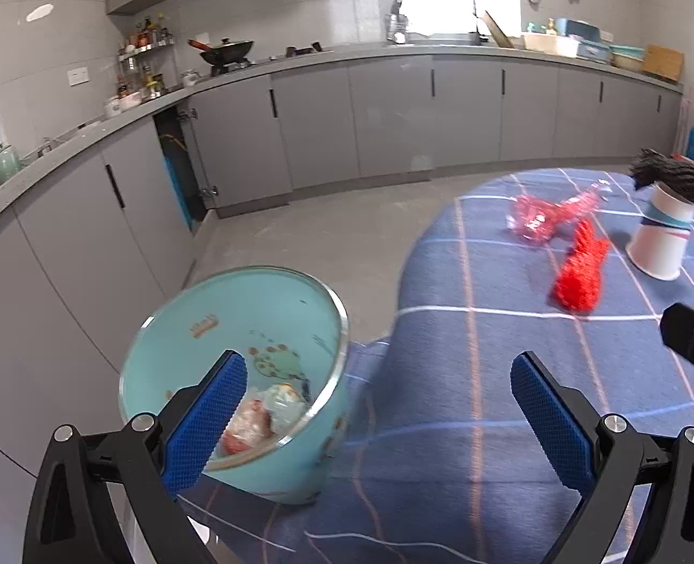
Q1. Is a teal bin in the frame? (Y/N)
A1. Y.

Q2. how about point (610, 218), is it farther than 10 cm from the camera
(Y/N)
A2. Y.

